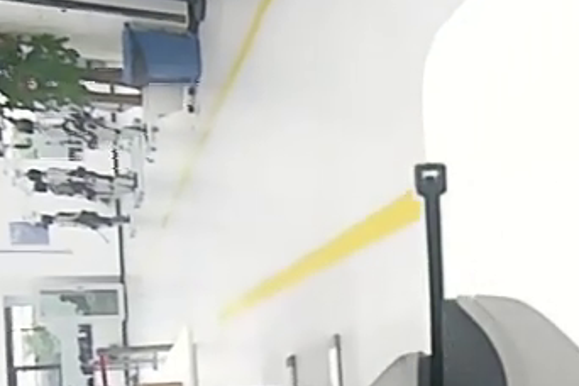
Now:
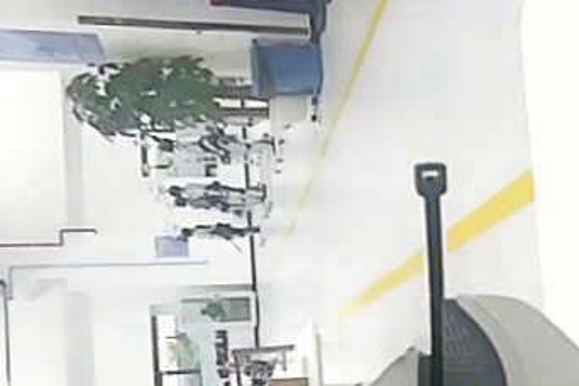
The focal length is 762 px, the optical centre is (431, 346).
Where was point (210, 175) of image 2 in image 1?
[75, 159]
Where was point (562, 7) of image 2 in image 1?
[463, 78]
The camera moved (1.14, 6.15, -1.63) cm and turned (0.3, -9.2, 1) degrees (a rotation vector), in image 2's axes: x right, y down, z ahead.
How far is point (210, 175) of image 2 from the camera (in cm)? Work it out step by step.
In image 1: (75, 159)
Lens distortion: small
Corrected for the turn = (75, 159) rotated by (-0.3, 9.2, -1) degrees = (212, 179)
Parallax in y = 179 − 175 = 4 px, too small to triangulate
Depth ≈ 635.2 cm
